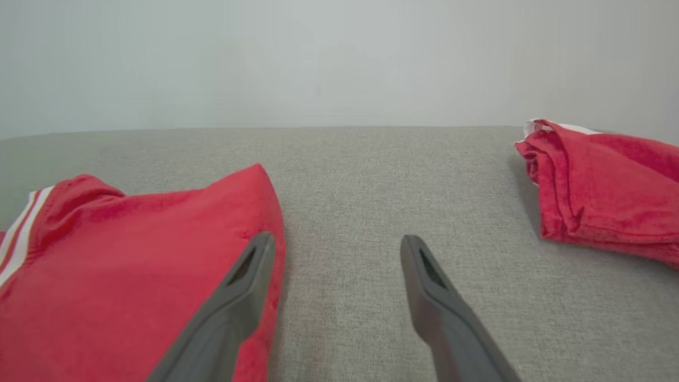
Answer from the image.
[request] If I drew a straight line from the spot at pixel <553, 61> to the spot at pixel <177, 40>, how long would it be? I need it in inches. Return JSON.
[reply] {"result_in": 26.2}
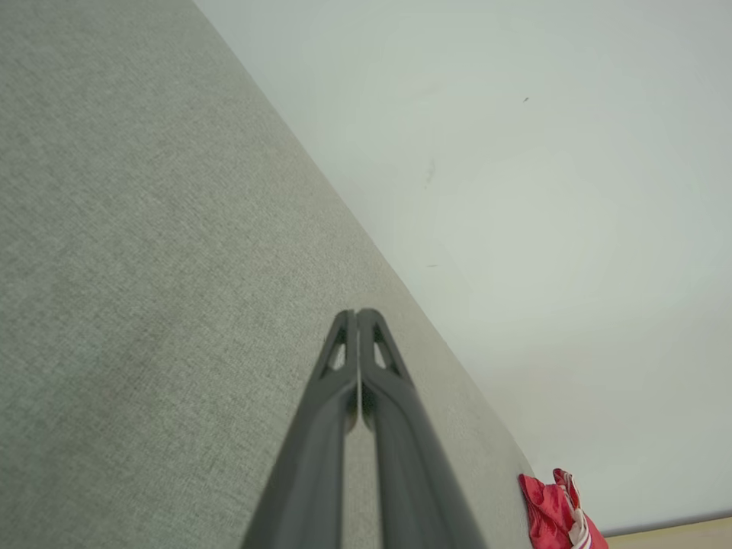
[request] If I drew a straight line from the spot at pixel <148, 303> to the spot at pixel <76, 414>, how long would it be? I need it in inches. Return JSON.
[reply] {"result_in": 1.8}
